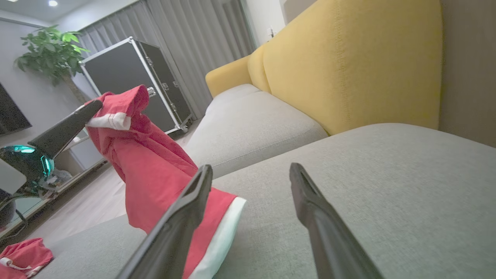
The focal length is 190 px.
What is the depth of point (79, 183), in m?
2.496
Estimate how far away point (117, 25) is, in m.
2.947
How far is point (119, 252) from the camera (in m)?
0.300
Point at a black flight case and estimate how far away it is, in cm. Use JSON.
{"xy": [131, 78], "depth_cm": 225.7}
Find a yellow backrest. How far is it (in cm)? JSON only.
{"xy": [348, 66], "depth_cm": 46.9}
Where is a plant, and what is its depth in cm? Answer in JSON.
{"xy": [54, 46], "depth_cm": 231.3}
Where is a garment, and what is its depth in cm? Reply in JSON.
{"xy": [151, 171], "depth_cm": 21.2}
